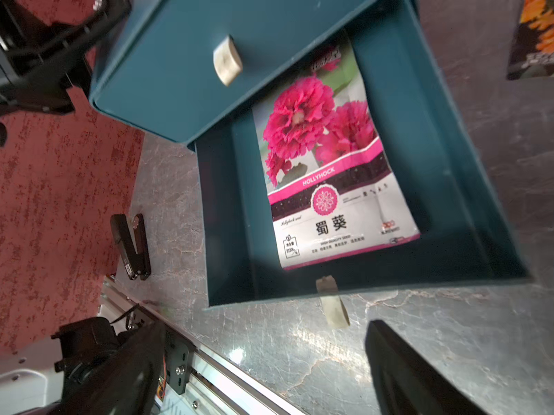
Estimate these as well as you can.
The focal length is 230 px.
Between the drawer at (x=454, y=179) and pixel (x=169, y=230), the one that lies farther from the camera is pixel (x=169, y=230).
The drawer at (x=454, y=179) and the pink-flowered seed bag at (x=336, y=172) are 0.076 metres apart.
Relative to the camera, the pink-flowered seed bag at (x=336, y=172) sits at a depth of 0.192 metres.
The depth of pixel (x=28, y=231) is 0.483 metres.
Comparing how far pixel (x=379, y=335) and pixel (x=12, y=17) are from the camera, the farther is pixel (x=12, y=17).
